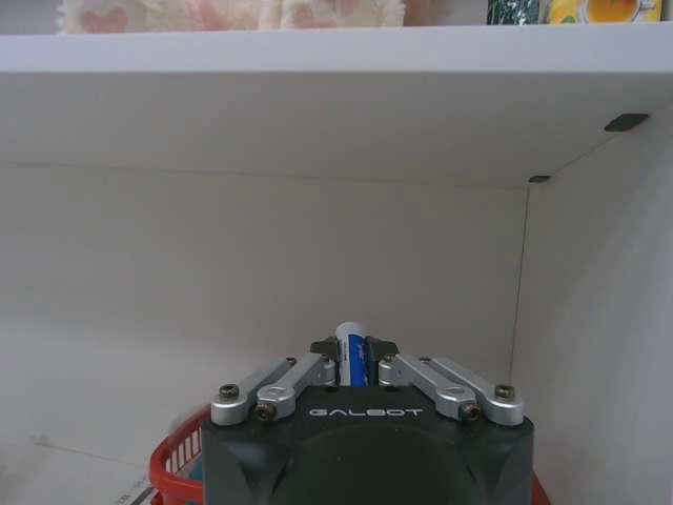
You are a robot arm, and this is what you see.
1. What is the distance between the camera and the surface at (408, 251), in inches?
Around 15.1 in.
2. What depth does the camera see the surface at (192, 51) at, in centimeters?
Around 17.2 cm.
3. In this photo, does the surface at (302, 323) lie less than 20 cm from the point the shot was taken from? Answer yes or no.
No.
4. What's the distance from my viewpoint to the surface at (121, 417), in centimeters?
Around 45.7 cm.
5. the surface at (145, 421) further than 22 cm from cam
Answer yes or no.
Yes.
